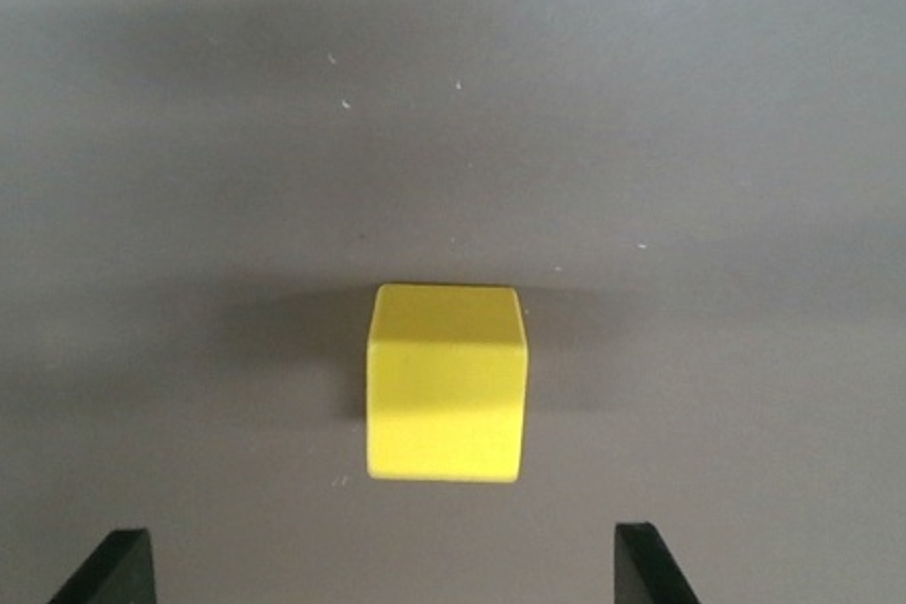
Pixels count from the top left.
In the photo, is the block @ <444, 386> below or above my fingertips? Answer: In the photo, the block @ <444, 386> is above the fingertips.
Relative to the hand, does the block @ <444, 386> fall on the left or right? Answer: To line up with the block @ <444, 386>, the gripper must shift right.
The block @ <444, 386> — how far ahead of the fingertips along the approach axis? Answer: Depth-wise, along the approach, the block @ <444, 386> lies in front of the fingers by 0.090 m.
